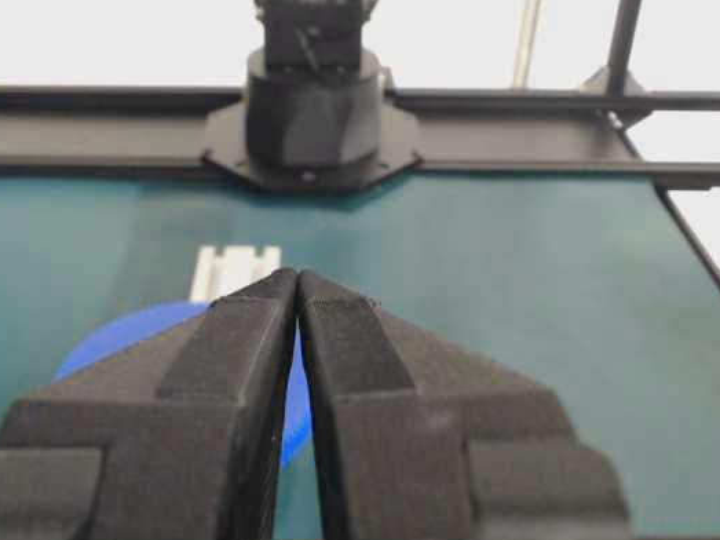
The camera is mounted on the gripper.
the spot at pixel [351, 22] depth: 0.752m
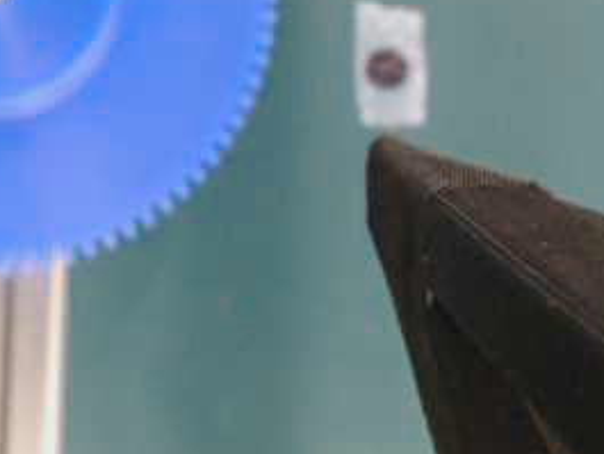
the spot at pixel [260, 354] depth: 0.376m
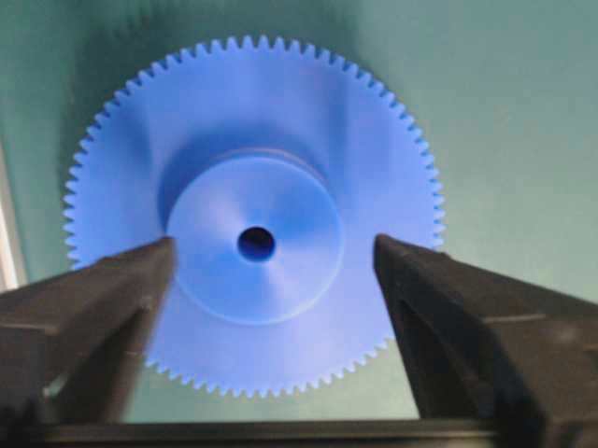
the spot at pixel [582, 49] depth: 0.199m
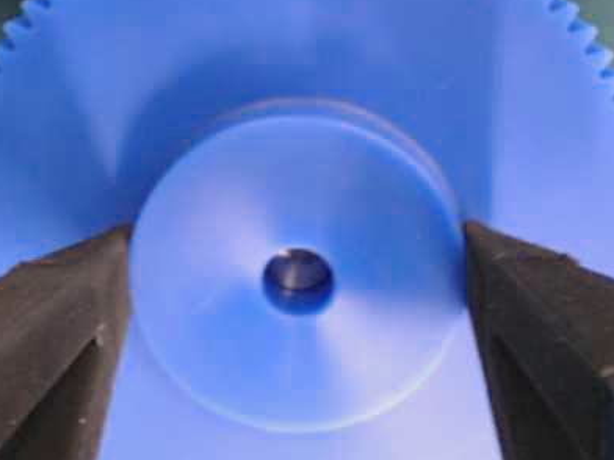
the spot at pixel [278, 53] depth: 0.161m
